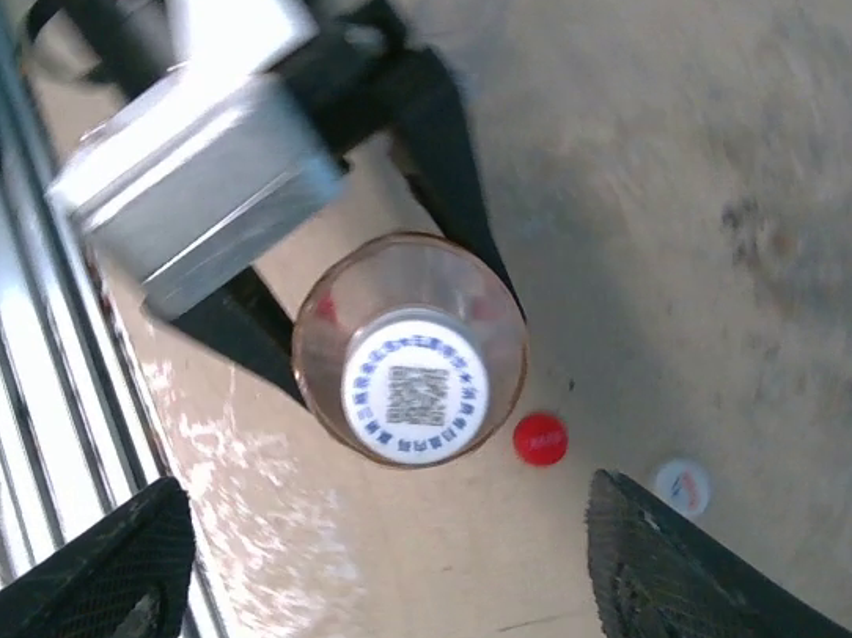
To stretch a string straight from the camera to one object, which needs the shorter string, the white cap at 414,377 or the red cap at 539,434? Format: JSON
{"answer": "the white cap"}
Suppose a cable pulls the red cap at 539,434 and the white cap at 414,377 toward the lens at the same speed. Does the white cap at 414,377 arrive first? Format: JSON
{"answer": "yes"}
